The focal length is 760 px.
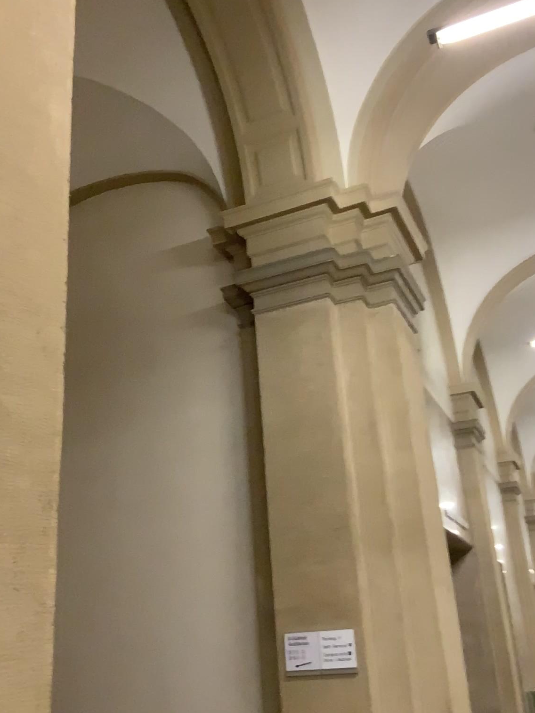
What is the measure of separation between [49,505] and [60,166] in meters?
0.78

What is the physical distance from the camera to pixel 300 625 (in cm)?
443

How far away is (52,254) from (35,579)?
68 centimetres

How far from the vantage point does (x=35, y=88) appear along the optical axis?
173 cm

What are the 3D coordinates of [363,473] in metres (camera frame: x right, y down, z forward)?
(0.60, 0.73, 4.73)

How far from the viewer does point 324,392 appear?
489 cm

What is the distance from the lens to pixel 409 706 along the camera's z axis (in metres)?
4.30

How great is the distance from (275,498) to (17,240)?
3.46m

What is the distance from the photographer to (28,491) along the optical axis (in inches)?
55.4

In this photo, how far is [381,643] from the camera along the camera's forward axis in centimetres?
439

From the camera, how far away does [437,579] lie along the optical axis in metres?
4.59

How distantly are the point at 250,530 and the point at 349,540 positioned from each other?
71 centimetres

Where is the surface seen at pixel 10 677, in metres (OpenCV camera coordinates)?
(-0.44, 0.55, 1.26)

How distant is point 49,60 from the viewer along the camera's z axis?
5.90 ft

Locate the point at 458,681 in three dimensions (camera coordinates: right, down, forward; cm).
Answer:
(112, 190, 440)

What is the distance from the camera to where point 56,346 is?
158 cm

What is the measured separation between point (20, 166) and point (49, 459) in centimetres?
63
